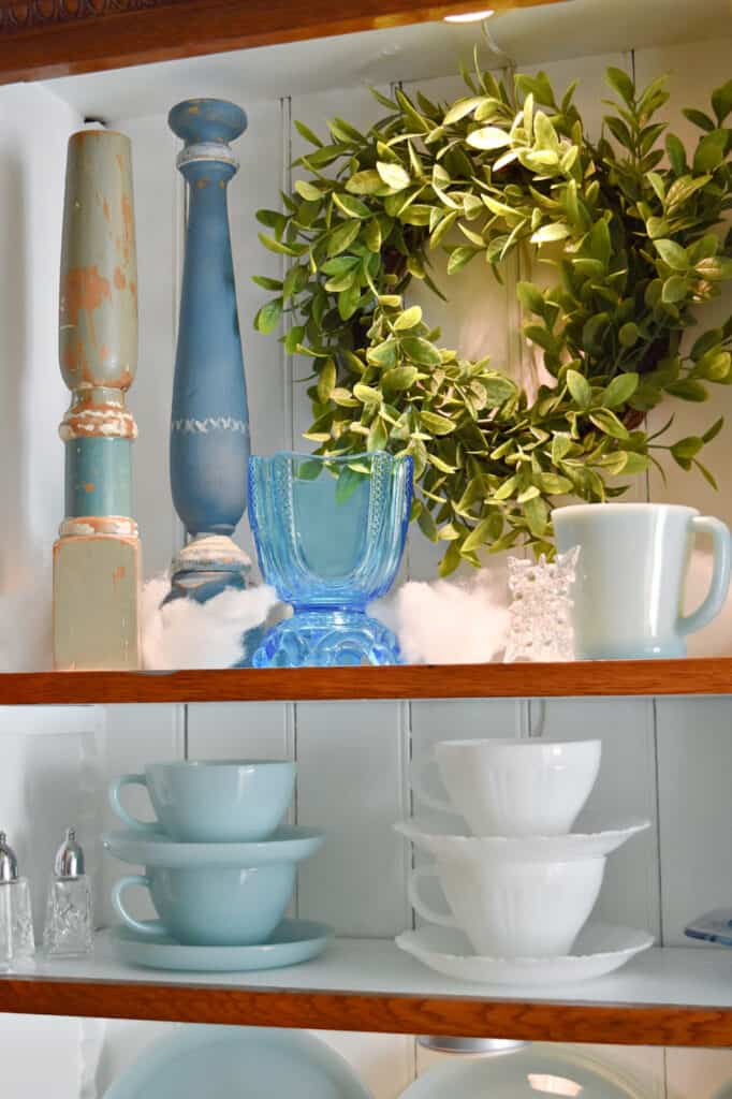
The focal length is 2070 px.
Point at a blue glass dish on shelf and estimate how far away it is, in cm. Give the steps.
Position in the image: (328, 552)
Edges: (324, 667), (333, 457)
Size in pixels = sqrt((333 - 324)^2 + (667 - 457)^2) = 210 px
Actual size ≈ 12.7 cm
Depth = focal length * actual size / size in pixels = 2070 * 12.7 / 210 = 125.2 cm
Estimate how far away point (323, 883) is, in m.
1.402
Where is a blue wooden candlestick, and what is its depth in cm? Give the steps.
Position in the image: (208, 363)
Edges: (208, 99), (208, 596)
Size in pixels = 596 - 99 = 497 px
Actual size ≈ 32.3 cm
Depth = focal length * actual size / size in pixels = 2070 * 32.3 / 497 = 134.5 cm
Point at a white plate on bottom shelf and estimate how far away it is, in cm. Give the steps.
Position in the image: (521, 969)
Edges: (403, 950), (650, 946)
Size in pixels = sqrt((650 - 403)^2 + (950 - 946)^2) = 247 px
Actual size ≈ 14.4 cm
Depth = focal length * actual size / size in pixels = 2070 * 14.4 / 247 = 120.7 cm
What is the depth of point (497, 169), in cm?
133.4
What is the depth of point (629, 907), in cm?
133.9
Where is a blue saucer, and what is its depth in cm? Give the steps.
Position in the image: (224, 957)
Edges: (117, 953), (327, 942)
Size in pixels = sqrt((327 - 117)^2 + (953 - 942)^2) = 210 px
Actual size ≈ 12.8 cm
Depth = focal length * actual size / size in pixels = 2070 * 12.8 / 210 = 126.2 cm
